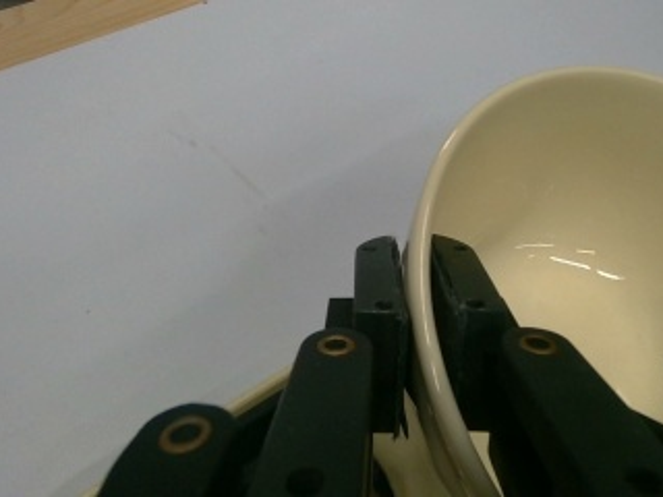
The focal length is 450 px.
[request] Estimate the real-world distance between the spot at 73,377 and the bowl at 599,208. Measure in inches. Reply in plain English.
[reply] The Euclidean distance from the spot at 73,377 to the bowl at 599,208 measures 7.3 inches.
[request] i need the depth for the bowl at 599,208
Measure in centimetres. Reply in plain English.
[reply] The distance from the camera to the bowl at 599,208 is 14.9 centimetres.
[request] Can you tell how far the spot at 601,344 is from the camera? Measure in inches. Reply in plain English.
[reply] Seen from the camera, the spot at 601,344 lies at a depth of 6.0 inches.
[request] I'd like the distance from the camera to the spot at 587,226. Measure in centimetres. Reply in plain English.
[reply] The spot at 587,226 appears at a camera distance of 15.4 centimetres.
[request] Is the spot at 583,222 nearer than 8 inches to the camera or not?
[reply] yes
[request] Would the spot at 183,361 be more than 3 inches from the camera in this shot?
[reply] yes
